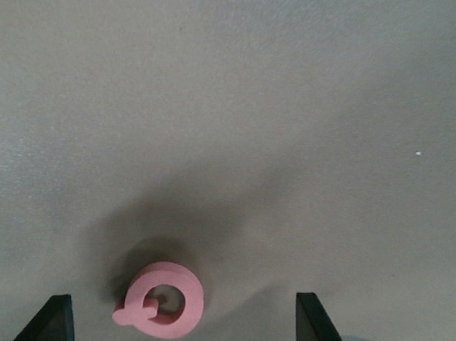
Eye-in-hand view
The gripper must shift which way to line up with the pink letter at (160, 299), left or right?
Left
